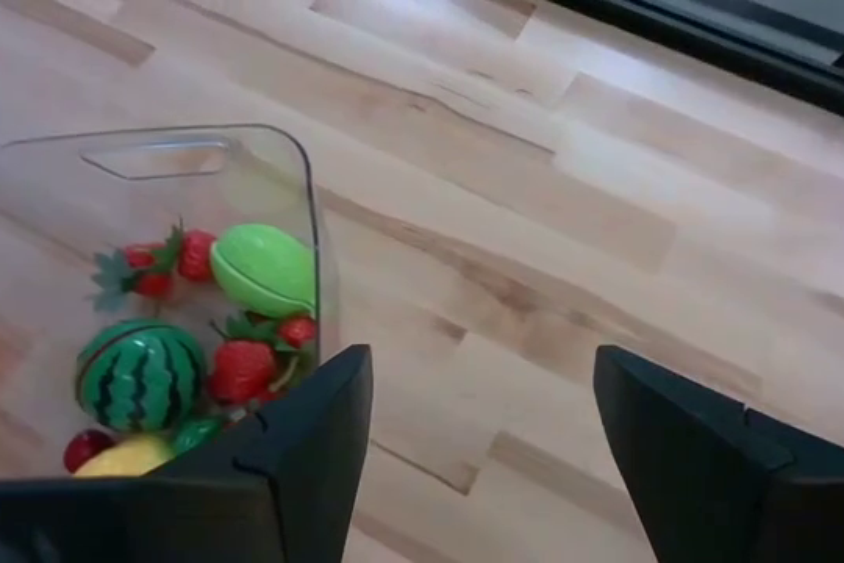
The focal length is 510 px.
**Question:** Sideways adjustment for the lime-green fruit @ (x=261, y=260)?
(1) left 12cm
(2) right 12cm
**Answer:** (1)

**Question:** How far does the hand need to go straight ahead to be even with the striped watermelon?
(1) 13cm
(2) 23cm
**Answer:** (1)

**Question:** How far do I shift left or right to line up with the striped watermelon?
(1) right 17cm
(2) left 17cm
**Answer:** (2)

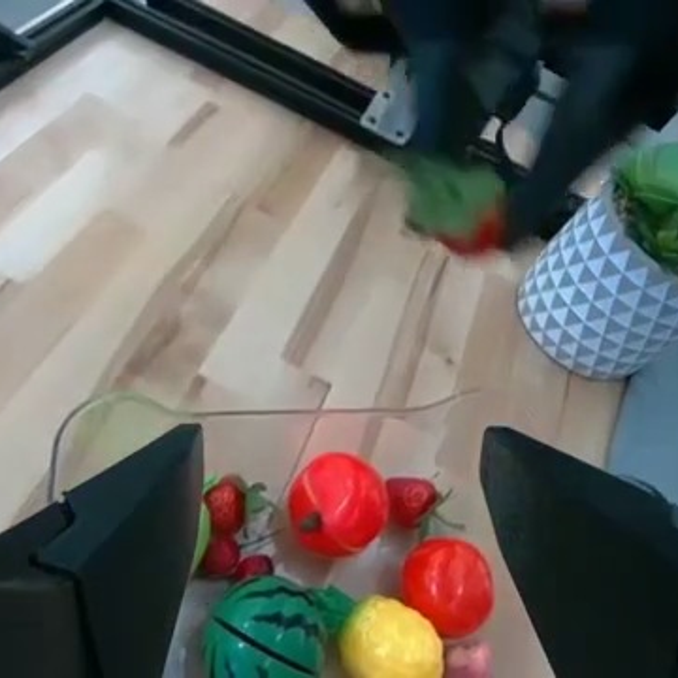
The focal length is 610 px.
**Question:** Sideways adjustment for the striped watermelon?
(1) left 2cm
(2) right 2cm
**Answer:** (1)

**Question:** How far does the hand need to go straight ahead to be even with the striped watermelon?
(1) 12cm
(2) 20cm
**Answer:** (1)

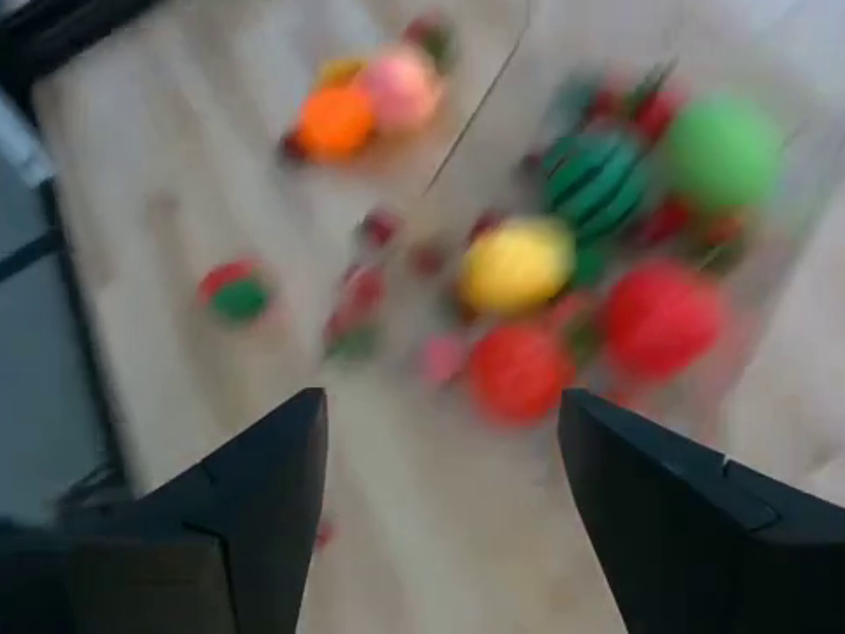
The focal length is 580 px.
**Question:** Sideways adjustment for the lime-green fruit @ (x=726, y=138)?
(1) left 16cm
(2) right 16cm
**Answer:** (2)

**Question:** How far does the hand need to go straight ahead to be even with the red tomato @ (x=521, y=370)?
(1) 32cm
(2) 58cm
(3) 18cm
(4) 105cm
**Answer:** (3)

